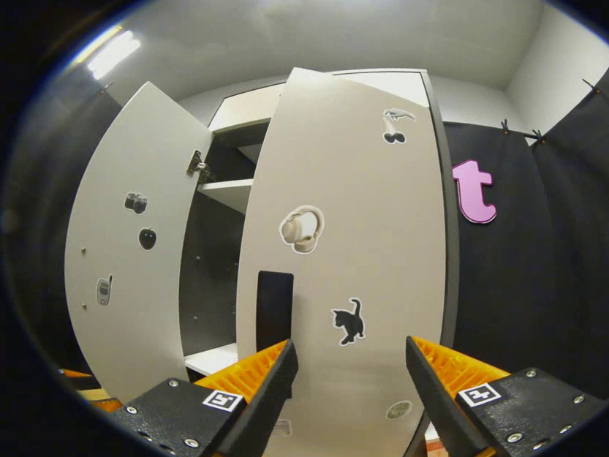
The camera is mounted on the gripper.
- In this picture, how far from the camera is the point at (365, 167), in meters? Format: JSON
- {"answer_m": 0.280}
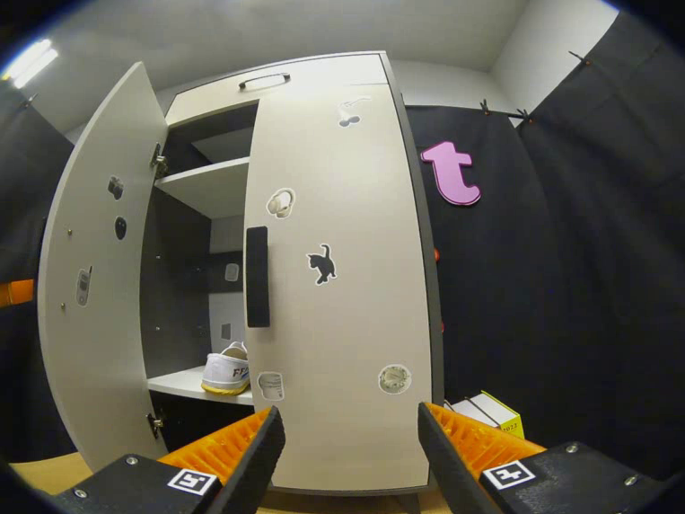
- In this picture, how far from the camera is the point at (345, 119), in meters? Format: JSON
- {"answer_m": 0.438}
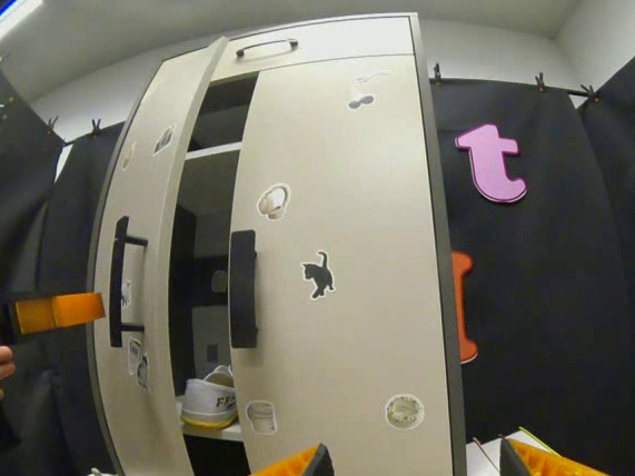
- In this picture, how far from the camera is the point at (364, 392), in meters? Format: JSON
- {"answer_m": 0.351}
